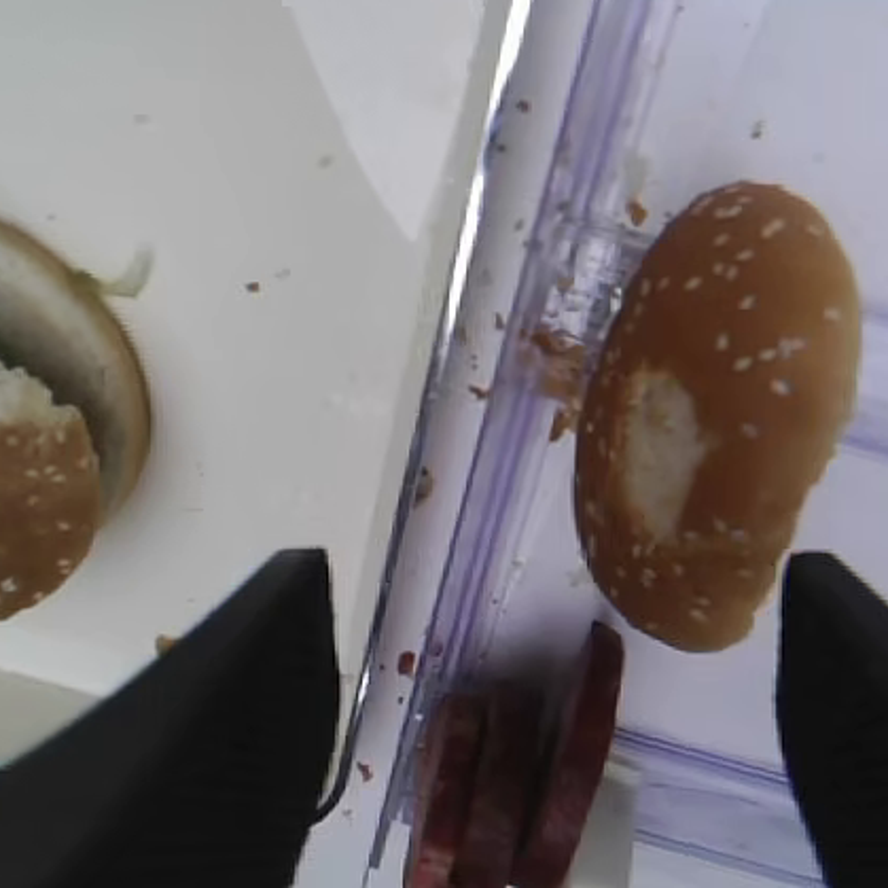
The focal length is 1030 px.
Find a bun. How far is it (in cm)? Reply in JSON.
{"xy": [719, 399], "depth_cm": 15.8}
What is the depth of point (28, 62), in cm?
22.4
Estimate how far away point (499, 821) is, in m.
0.226
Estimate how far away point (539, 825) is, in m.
0.223
